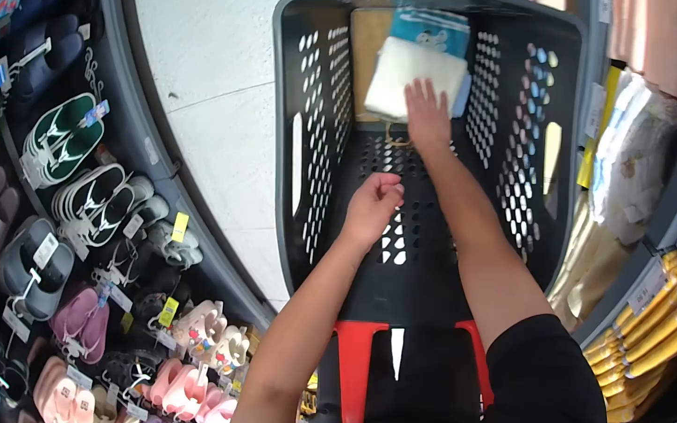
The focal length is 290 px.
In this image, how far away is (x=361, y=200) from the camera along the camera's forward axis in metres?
0.403

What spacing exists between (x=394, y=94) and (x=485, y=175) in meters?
0.274

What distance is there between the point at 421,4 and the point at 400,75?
0.605ft

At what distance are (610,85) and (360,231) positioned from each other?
0.475 meters

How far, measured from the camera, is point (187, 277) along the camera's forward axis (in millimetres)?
1266

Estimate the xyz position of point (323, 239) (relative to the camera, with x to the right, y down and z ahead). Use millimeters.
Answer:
(-27, 49, 507)

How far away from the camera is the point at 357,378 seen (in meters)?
0.364

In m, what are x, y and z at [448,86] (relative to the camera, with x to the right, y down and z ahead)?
(0.231, -0.270, 0.544)

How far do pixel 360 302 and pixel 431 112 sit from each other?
0.393 meters

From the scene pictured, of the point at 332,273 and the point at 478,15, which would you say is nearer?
the point at 332,273

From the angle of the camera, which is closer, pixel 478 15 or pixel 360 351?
pixel 360 351

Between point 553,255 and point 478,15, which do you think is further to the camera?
point 478,15

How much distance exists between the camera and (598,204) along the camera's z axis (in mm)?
367

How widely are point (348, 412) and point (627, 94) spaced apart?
2.017ft

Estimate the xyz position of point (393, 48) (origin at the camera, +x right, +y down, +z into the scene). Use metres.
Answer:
(0.105, -0.343, 0.525)

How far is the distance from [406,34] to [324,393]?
0.801 m

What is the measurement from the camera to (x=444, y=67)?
523 millimetres

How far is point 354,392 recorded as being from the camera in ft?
1.152

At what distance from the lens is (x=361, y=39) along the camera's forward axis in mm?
646

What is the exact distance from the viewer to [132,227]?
95.9 centimetres

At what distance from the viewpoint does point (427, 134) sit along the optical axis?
521mm
